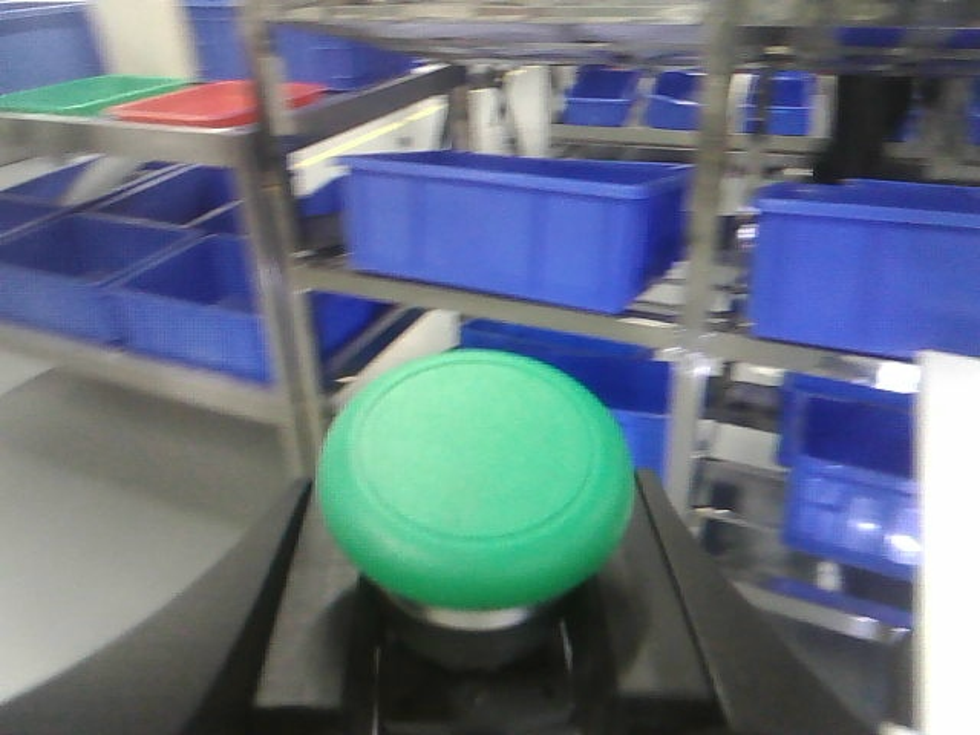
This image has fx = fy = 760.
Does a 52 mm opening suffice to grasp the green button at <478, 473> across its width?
Yes.
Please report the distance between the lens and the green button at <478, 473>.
Somewhere near 88 mm.
